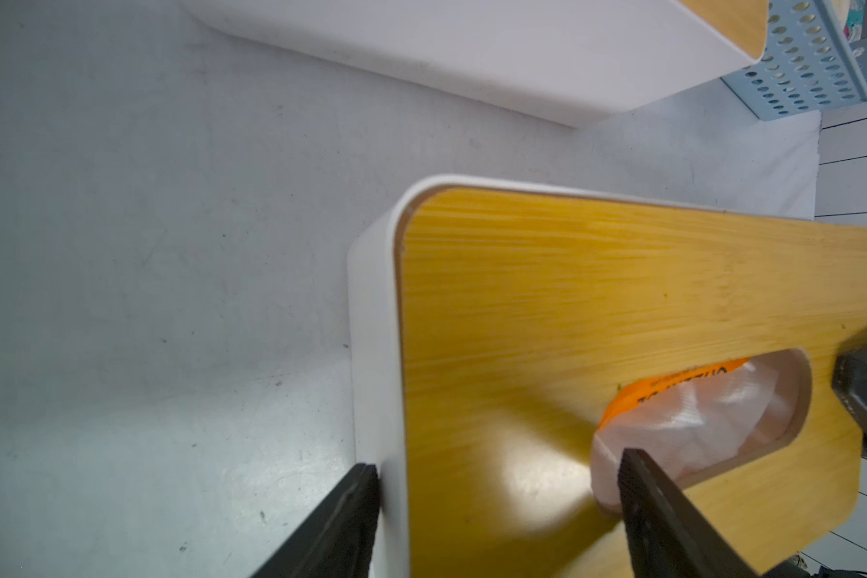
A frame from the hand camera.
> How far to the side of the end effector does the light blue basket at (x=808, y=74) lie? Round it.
About 0.28 m right, I think.
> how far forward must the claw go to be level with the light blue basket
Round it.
0.26 m more.
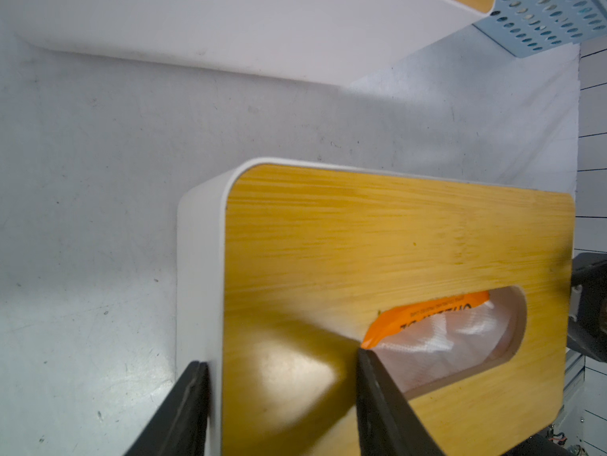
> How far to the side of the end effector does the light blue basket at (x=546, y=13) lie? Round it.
About 0.27 m right, I think.
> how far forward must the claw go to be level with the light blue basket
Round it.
0.25 m more.
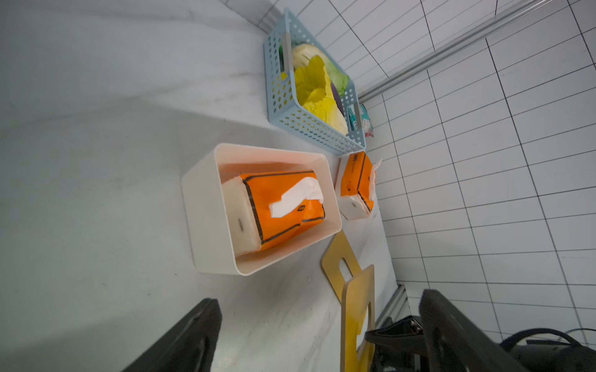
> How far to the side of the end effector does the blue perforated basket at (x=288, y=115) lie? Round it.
About 0.04 m left, I think.
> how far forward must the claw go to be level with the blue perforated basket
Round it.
0.35 m more.
